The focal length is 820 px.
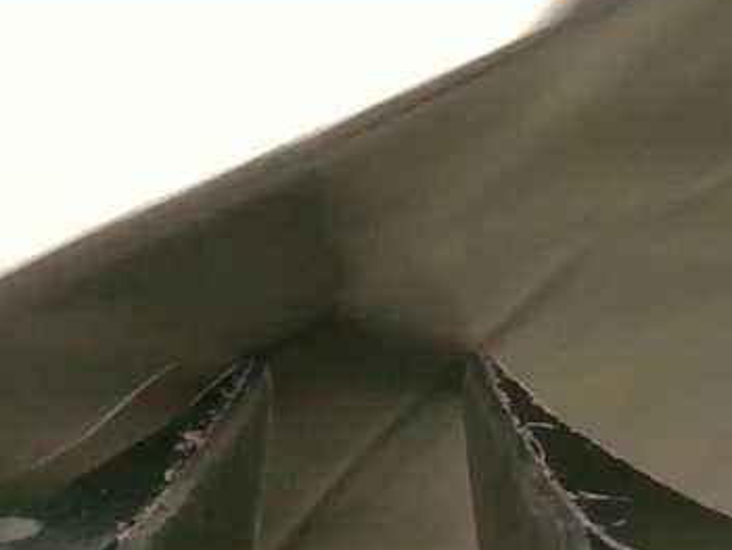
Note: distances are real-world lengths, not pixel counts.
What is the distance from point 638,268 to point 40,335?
0.11 metres

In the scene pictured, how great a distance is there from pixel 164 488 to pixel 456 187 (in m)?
0.08

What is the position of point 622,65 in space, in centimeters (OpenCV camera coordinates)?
(4.3, -3.5, 13.6)

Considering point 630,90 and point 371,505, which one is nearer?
point 630,90

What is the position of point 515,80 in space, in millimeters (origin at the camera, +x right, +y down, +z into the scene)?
(25, -33, 137)

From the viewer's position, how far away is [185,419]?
111 millimetres

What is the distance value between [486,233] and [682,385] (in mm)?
52

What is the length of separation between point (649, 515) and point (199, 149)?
9.7 centimetres

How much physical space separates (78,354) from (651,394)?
109 millimetres

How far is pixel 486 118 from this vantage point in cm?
13.8

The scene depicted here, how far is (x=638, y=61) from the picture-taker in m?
0.14

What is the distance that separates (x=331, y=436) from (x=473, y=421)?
3.1 centimetres

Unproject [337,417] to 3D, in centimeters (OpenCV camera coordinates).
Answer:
(-0.5, 2.7, 15.7)

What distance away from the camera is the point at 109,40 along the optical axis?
0.14 m

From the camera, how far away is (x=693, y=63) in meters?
0.14

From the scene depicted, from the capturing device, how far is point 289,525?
0.16 meters

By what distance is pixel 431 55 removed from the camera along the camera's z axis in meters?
0.14

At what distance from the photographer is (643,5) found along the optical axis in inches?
5.33

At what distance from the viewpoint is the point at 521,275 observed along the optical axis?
151 mm
